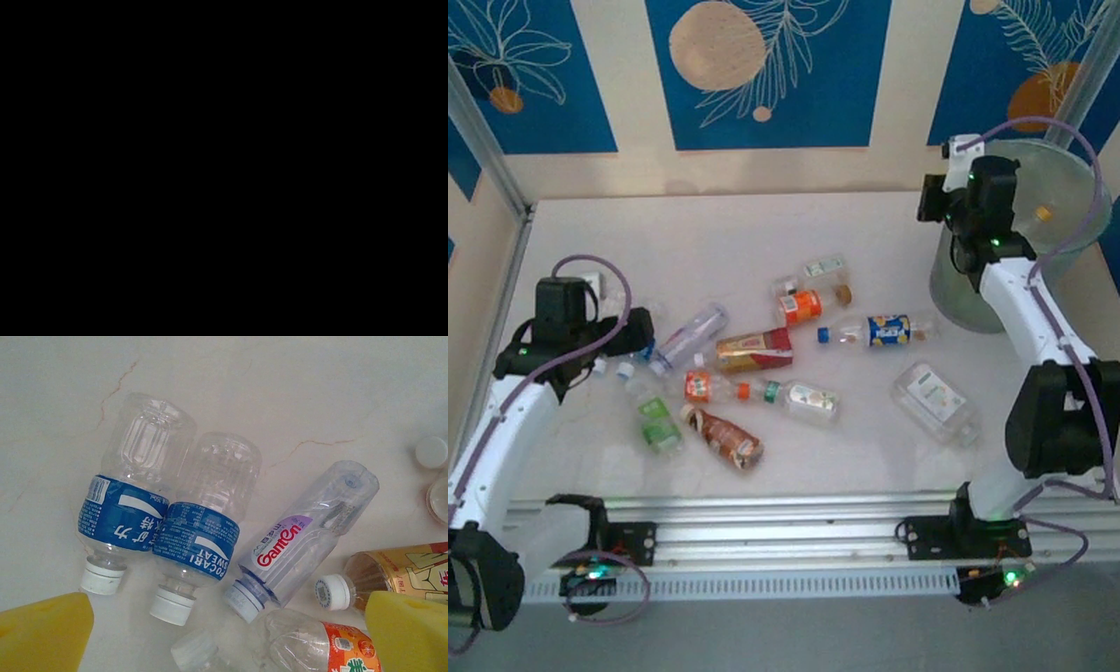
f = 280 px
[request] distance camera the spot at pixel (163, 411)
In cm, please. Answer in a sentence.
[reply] The camera sees the spot at pixel (163, 411) at a depth of 21.1 centimetres.
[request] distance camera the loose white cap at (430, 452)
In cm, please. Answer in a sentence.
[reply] The camera sees the loose white cap at (430, 452) at a depth of 30.7 centimetres.
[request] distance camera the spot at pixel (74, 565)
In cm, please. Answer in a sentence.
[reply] The camera sees the spot at pixel (74, 565) at a depth of 23.9 centimetres.
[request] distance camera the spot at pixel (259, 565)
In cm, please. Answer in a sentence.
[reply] The camera sees the spot at pixel (259, 565) at a depth of 21.8 centimetres.
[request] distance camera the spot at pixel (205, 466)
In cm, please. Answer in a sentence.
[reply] The camera sees the spot at pixel (205, 466) at a depth of 24.4 centimetres.
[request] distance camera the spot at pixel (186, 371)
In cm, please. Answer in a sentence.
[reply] The camera sees the spot at pixel (186, 371) at a depth of 31.6 centimetres.
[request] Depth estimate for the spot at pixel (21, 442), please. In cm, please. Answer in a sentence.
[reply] The spot at pixel (21, 442) sits 26.1 centimetres from the camera.
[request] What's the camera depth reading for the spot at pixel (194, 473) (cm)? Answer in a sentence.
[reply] The spot at pixel (194, 473) lies at roughly 25.0 centimetres from the camera.
